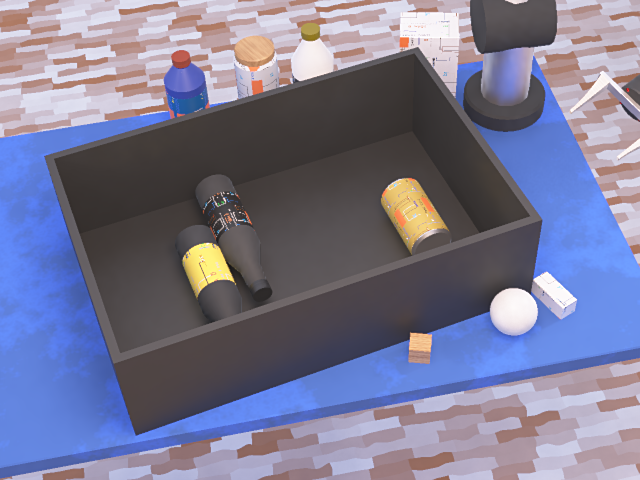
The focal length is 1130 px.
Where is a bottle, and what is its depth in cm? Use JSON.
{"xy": [185, 86], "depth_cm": 182.8}
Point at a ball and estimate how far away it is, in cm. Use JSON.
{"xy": [513, 311], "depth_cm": 157.1}
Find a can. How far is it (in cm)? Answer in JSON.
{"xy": [414, 216], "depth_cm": 168.6}
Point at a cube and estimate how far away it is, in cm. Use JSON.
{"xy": [420, 348], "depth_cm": 157.4}
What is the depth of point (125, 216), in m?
1.79
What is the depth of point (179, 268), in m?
1.72
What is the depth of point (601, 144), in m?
2.92
